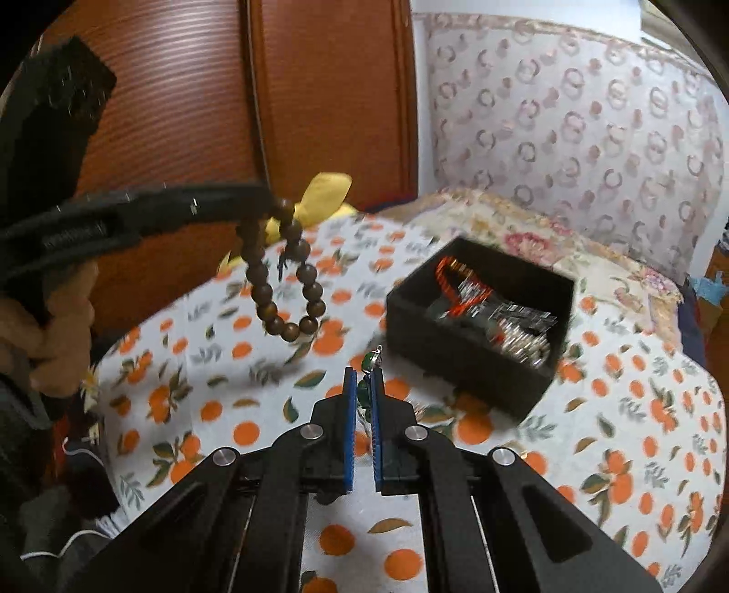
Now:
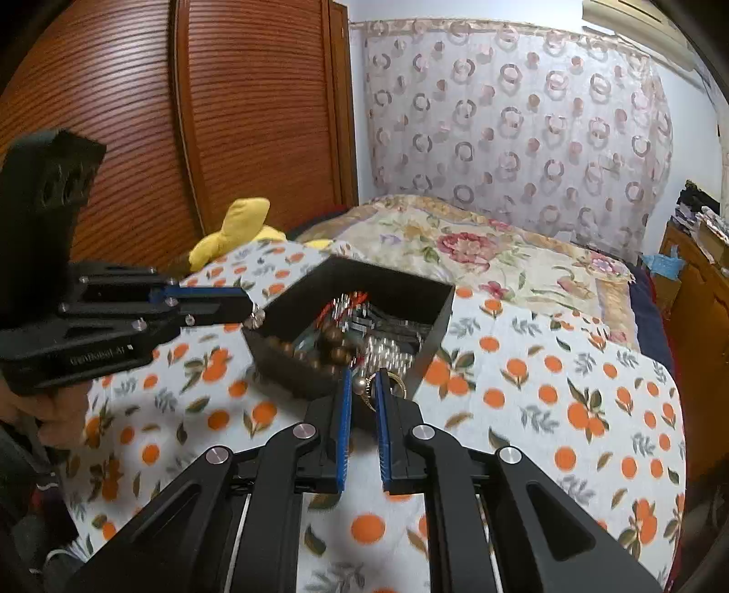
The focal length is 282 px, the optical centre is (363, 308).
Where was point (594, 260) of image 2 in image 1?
[648, 275]
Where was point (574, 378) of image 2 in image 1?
[654, 378]
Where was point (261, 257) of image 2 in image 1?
[359, 231]
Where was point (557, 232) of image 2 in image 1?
[611, 244]
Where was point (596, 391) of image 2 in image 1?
[669, 392]
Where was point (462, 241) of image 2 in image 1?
[527, 242]
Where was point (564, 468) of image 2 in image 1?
[649, 454]
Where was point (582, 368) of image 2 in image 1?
[659, 370]
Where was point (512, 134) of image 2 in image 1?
[574, 139]
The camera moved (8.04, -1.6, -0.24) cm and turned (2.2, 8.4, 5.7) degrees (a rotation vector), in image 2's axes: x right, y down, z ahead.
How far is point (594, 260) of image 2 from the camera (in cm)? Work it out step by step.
In image 1: (648, 275)
Lens distortion: too large to triangulate
Depth by eye: about 91.9 cm
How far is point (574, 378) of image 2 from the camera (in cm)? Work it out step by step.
In image 1: (654, 378)
Lens distortion: too large to triangulate
Depth by eye: about 20.3 cm
